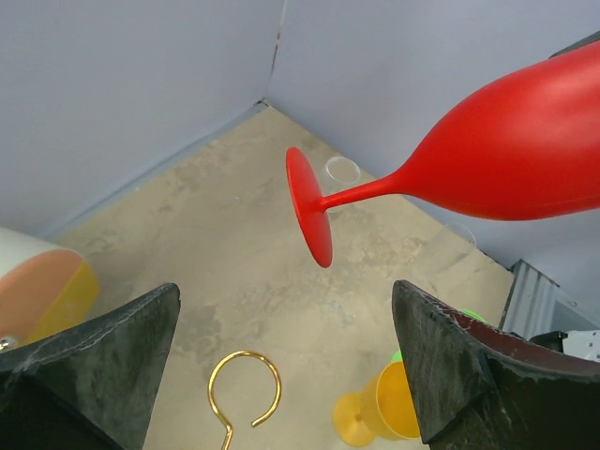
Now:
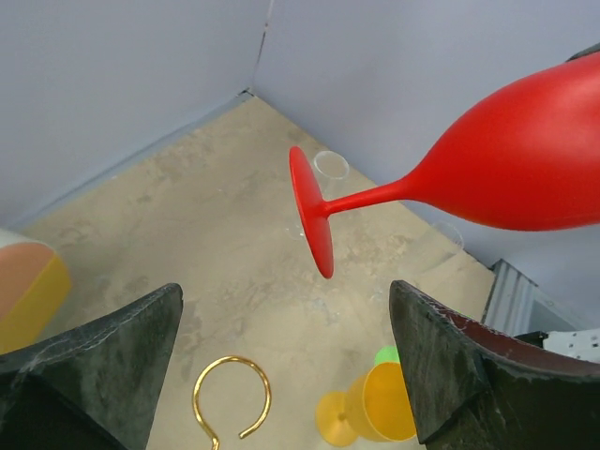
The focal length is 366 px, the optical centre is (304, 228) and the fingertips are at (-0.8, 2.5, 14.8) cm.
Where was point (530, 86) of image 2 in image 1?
[511, 83]
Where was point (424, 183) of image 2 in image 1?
[413, 176]
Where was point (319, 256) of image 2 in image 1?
[317, 251]
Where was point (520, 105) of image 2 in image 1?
[501, 101]
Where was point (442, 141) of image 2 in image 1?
[429, 136]
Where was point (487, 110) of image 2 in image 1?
[470, 106]
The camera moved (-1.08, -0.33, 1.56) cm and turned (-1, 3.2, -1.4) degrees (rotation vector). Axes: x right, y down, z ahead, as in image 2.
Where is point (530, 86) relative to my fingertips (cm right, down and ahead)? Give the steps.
Same point in image 1: (511, 83)
Lens distortion: small
With the camera's turn undone = (511, 83) rotated by (1, -3.2, 1.4) degrees = (490, 85)
Parallax in x = 490 - 530 = -40 px
Pixels from centre = 490 - 304 = 186 px
Depth = (focal length * move right - pixels from centre * move ahead) / parallax = (366 * (-1.08) - 186 * 1.56) / (-40) = (-395.28 - 290.16) / (-40) = -685.44 / (-40) = 17.1 cm
Right of the camera: about 10.7 cm
Down from the camera: about -6.7 cm
Offset = (right, down, depth) - fingertips = (10.7, -6.7, 17.1) - (-0.8, 2.5, 14.8) = (11.5, -9.2, 2.3) cm
Between the fingers? no
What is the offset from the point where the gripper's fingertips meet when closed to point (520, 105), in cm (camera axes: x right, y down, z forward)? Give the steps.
Same point in image 1: (501, 101)
Lens distortion: small
With the camera's turn undone = (501, 101) rotated by (1, -3.2, 1.4) degrees = (479, 102)
Parallax in x = 479 - 520 = -41 px
Pixels from centre = 479 - 304 = 175 px
Depth = (focal length * move right - pixels from centre * move ahead) / parallax = (366 * (-1.08) - 175 * 1.56) / (-41) = (-395.28 - 273) / (-41) = -668.28 / (-41) = 16.3 cm
Right of the camera: about 9.8 cm
Down from the camera: about -5.5 cm
Offset = (right, down, depth) - fingertips = (9.8, -5.5, 16.3) - (-0.8, 2.5, 14.8) = (10.6, -8.0, 1.5) cm
Between the fingers? no
